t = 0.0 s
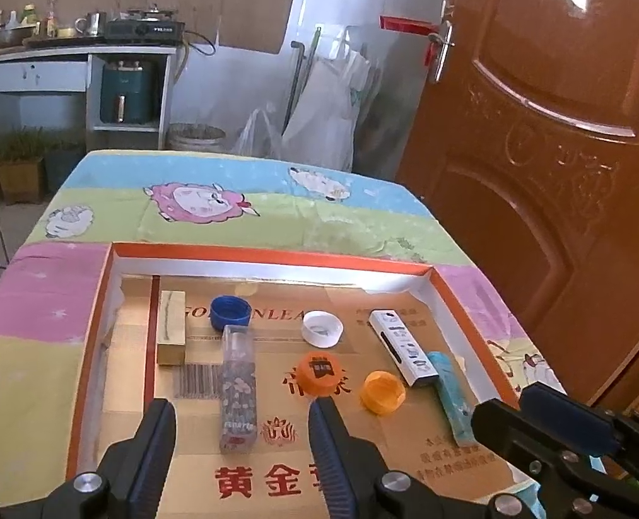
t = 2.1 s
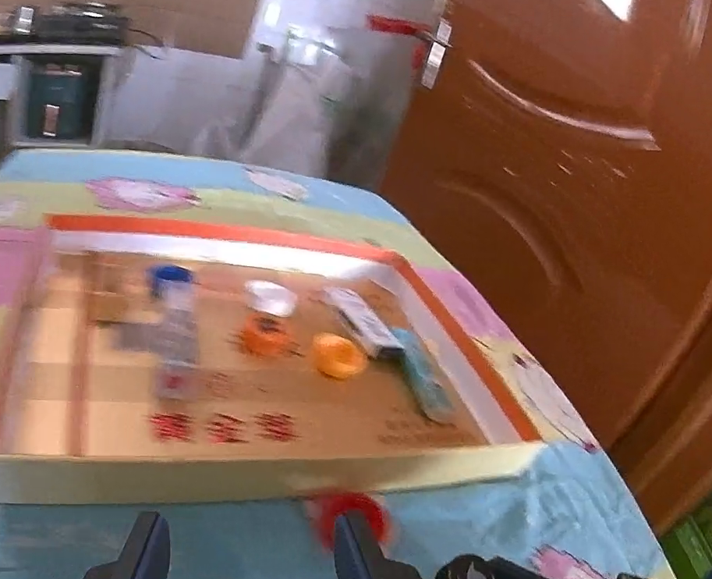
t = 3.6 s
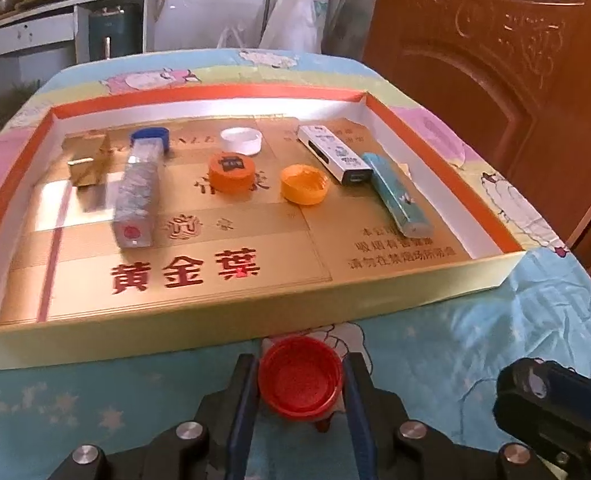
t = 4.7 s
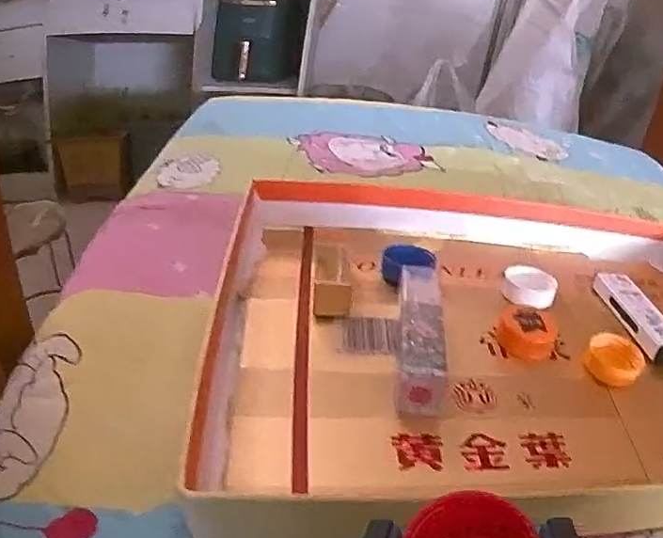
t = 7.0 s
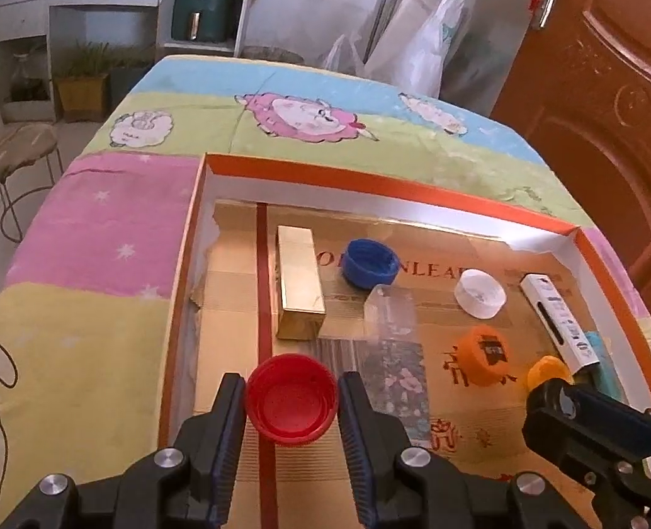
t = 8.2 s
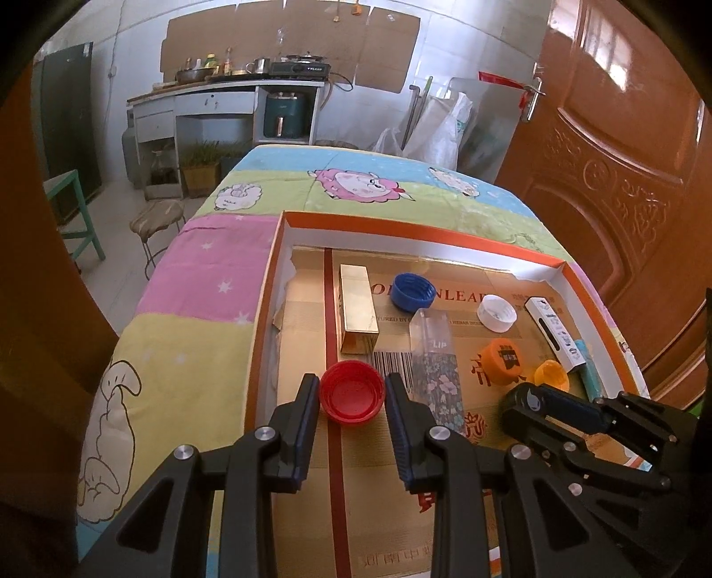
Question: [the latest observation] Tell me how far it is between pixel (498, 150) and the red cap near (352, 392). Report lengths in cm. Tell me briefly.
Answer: Approximately 150.3 centimeters.

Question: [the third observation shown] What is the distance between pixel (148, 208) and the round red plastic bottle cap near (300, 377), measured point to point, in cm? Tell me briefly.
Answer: 11.5 centimeters

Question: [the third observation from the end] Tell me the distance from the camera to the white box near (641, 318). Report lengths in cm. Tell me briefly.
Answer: Roughly 28.8 centimeters from the viewpoint.

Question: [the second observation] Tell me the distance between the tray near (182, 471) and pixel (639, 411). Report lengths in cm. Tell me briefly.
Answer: roughly 65.6 centimeters

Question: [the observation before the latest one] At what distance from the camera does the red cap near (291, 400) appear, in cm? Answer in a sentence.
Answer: The depth is 12.5 centimeters.

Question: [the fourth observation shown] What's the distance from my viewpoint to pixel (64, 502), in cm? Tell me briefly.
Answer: 19.0 centimeters from the camera.

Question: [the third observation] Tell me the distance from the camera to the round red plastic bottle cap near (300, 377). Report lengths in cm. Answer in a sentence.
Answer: It's 12.3 centimeters away.

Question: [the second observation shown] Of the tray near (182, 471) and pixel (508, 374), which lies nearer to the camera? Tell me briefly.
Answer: Closer: the tray near (182, 471)

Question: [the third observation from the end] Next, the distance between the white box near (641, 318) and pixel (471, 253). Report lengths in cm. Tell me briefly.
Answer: ~11.4 centimeters

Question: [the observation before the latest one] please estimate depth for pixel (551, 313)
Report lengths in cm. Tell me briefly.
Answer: Estimated at 21.8 centimeters.

